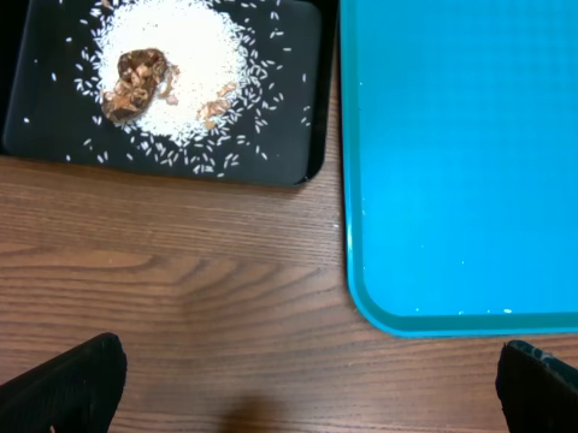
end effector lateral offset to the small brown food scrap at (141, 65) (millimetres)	left by 132
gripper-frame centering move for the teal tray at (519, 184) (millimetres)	right by 181, down by 52
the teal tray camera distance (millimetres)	342
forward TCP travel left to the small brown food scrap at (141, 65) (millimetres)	249
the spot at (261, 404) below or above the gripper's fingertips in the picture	below
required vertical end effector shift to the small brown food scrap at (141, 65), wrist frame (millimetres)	up by 46
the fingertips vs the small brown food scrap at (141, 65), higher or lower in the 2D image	lower
